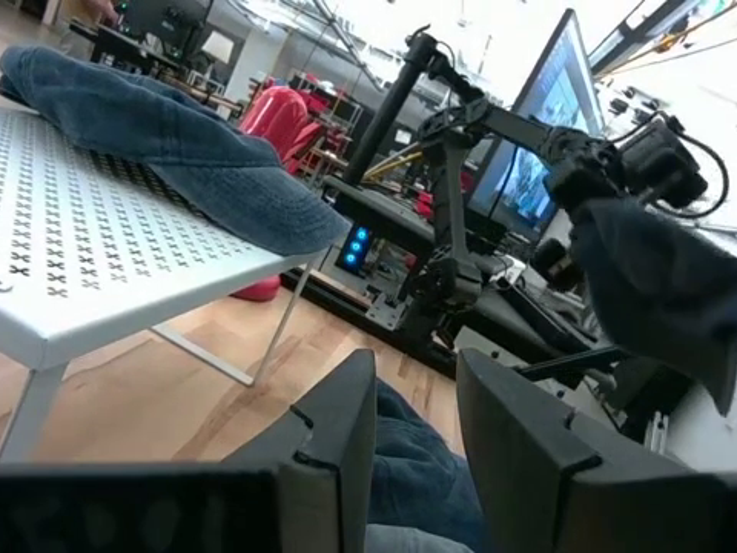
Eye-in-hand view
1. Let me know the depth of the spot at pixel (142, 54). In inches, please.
101.1 in.
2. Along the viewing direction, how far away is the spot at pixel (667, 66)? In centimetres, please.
228.1 cm.
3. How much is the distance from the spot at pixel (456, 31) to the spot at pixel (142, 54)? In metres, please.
1.770 m.
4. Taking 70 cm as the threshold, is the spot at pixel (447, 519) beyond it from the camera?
No.
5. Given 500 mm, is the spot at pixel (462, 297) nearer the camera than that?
No.
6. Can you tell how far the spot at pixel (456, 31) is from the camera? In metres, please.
2.956 m.
